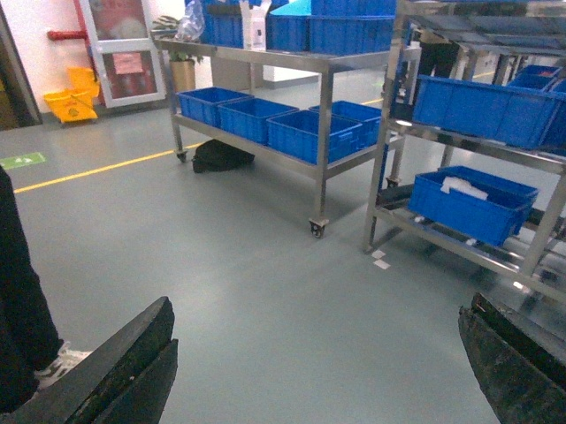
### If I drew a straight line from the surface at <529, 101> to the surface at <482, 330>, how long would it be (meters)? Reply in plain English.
Measured point to point, the surface at <529, 101> and the surface at <482, 330> are 1.32 meters apart.

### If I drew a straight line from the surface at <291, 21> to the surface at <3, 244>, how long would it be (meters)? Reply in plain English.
Measured point to point, the surface at <291, 21> and the surface at <3, 244> are 1.60 meters apart.

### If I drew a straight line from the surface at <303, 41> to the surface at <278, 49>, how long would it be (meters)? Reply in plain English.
Measured point to point, the surface at <303, 41> and the surface at <278, 49> are 0.17 meters apart.

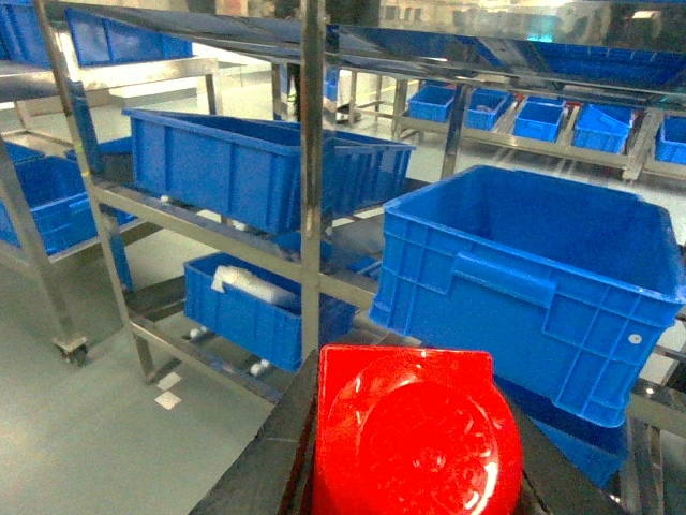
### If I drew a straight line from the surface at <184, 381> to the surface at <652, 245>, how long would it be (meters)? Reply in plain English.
Measured point to point, the surface at <184, 381> and the surface at <652, 245> are 1.30 meters apart.

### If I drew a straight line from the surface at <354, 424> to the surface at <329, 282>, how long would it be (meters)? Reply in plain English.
Measured point to point, the surface at <354, 424> and the surface at <329, 282> are 0.67 meters apart.

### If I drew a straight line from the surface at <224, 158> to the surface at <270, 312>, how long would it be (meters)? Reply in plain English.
Measured point to point, the surface at <224, 158> and the surface at <270, 312> are 0.39 meters apart.

